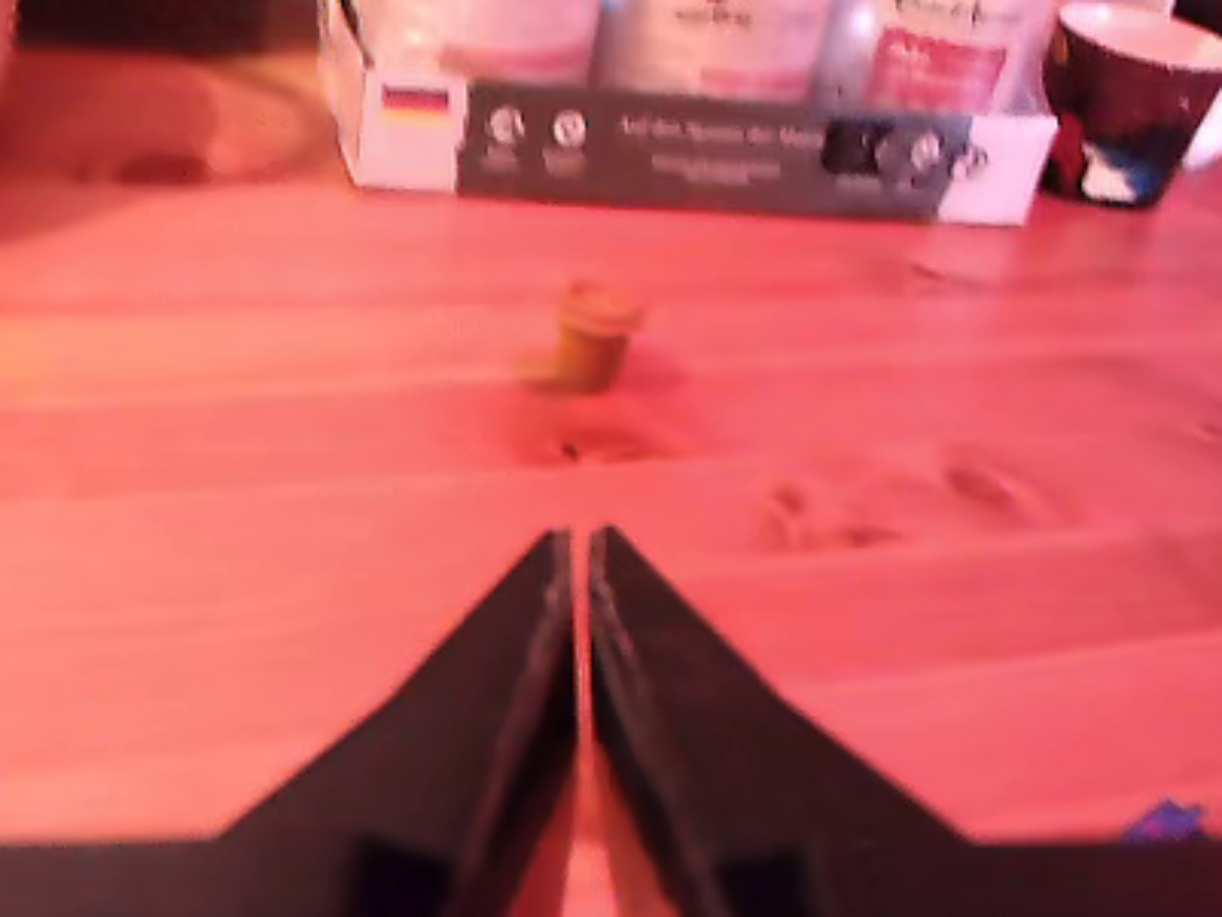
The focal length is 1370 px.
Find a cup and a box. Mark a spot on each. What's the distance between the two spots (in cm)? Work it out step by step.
Cup: at (1138, 74), depth ≈ 62.6 cm
Box: at (412, 132), depth ≈ 54.2 cm
Difference in the image plane ≈ 32.4 cm
Depth difference = 62.6 - 54.2 = 8.4 cm
Straight-line distance = √(difference in the image plane² + depth difference²) = √(32.4² + 8.4²) = 33.5 cm
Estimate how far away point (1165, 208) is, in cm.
68.1
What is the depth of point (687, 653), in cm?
10.0
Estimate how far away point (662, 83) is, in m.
0.56
